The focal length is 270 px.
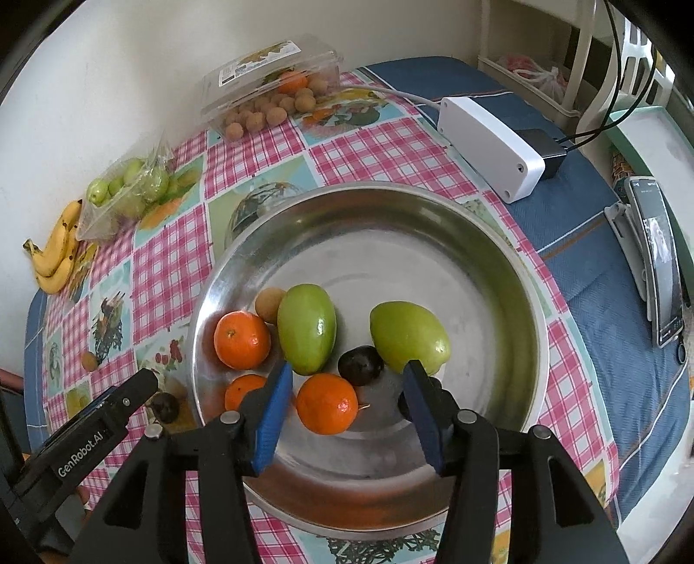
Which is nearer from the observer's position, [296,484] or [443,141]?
[296,484]

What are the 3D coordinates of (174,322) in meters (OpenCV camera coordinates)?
(-0.157, 0.022, 0.207)

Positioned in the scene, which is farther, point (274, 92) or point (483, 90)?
point (483, 90)

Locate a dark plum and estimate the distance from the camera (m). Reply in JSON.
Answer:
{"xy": [359, 365], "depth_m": 0.148}

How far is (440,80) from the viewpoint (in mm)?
269

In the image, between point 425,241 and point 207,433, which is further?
point 425,241

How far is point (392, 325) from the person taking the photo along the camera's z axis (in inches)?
5.69

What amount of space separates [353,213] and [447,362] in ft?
0.406

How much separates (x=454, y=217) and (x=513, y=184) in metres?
0.075

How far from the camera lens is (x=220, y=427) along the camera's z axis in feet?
0.220

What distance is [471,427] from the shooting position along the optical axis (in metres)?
0.066

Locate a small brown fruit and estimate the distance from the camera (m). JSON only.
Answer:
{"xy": [268, 303], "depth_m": 0.174}

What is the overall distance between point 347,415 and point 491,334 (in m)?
0.105

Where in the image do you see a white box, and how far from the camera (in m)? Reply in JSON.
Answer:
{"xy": [490, 147], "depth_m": 0.172}

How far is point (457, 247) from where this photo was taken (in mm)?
170

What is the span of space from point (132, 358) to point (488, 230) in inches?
13.13

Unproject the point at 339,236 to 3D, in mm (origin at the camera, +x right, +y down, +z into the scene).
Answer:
(-4, -47, 197)

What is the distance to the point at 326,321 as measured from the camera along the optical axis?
0.155m

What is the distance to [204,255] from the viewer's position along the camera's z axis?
0.738 ft

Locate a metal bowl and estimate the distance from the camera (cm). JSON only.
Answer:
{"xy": [433, 242], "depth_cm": 18.0}

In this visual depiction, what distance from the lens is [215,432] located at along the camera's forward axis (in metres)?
0.065

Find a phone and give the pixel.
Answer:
(659, 260)
